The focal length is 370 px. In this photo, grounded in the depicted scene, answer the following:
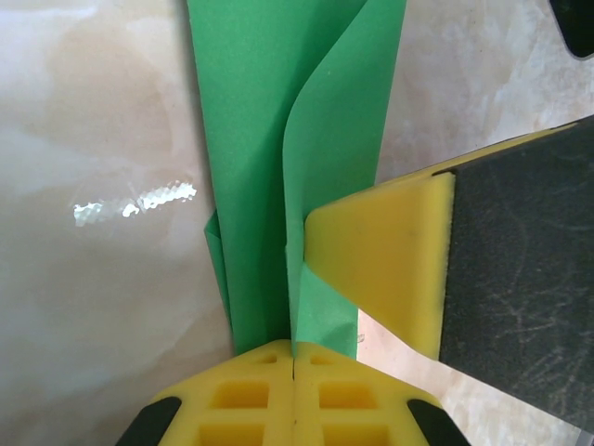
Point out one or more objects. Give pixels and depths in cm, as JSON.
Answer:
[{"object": "paper", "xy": [251, 139], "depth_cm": 8.5}]

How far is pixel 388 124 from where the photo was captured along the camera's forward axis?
12.3cm

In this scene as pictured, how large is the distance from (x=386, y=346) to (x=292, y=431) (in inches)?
3.07

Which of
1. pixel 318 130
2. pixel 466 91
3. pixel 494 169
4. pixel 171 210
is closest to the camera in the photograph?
pixel 494 169

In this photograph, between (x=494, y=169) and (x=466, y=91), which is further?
(x=466, y=91)

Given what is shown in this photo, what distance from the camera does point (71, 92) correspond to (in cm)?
6.4

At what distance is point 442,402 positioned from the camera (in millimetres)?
151

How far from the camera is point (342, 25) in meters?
0.10

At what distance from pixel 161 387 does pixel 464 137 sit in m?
0.15

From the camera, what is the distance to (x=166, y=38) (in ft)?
0.24

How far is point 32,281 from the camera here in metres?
0.06

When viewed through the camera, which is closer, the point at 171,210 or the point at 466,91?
the point at 171,210

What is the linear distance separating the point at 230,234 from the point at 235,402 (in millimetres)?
35

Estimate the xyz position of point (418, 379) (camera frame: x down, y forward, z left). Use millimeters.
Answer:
(58, 139, -49)

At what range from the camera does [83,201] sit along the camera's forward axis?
0.07 meters

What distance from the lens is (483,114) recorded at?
0.17 metres

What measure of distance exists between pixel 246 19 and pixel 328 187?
4.5cm

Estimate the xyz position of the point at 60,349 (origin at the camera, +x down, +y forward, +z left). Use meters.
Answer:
(0.022, 0.064, 0.041)
